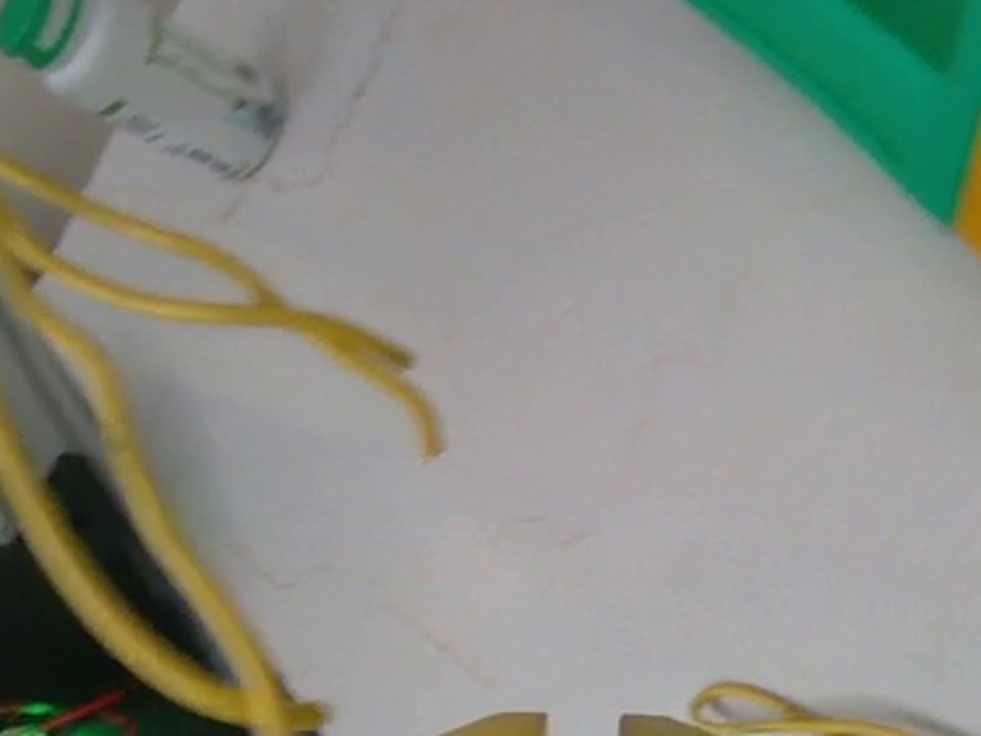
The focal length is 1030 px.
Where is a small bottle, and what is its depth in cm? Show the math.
Location: (95, 43)
Opposite edges: (113, 120), (166, 22)
Span in pixels = √((166 - 113)² + (120 - 22)²) = 111 px
Actual span ≈ 4.5 cm
Depth = focal length · actual span / span in pixels = 1030 · 4.5 / 111 = 41.8 cm
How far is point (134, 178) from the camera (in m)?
0.529
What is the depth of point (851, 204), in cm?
26.7
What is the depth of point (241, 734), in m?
0.364
